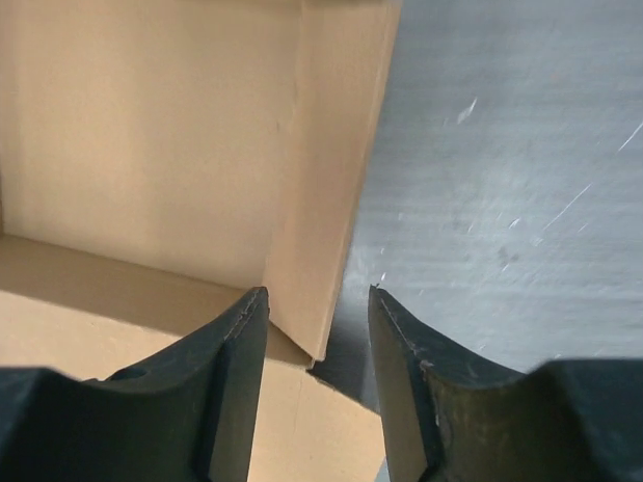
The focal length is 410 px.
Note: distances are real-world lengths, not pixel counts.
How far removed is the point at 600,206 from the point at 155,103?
0.924 ft

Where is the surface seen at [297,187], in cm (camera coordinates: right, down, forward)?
(-1.4, -3.1, 23.8)

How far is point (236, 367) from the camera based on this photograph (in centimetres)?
9.5

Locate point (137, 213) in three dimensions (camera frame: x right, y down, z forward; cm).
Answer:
(-12.9, -1.9, 28.6)

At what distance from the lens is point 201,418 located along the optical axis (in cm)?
7.0

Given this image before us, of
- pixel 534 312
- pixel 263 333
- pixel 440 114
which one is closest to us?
pixel 263 333

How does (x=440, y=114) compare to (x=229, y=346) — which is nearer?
(x=229, y=346)

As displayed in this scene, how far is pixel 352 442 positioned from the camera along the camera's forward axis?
0.804 feet

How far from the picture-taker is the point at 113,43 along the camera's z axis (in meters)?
0.257

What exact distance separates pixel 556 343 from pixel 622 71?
16.5cm

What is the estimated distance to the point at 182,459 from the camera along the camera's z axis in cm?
6.4

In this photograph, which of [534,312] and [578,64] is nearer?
[578,64]

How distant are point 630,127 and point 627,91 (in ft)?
0.062

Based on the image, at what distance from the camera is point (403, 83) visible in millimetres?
238

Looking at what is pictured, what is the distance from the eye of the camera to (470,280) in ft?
0.859

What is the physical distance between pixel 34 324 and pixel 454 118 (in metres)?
0.289

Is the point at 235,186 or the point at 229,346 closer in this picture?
the point at 229,346

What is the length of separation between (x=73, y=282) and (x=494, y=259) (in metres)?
0.275

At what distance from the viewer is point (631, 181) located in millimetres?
232

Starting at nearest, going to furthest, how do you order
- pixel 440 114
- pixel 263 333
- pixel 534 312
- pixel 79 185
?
pixel 263 333 < pixel 440 114 < pixel 534 312 < pixel 79 185

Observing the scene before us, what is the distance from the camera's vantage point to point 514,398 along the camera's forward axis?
0.140 ft

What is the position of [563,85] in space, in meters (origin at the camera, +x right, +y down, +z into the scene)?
(0.134, -0.086, 0.225)

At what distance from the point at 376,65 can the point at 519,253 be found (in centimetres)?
15.6
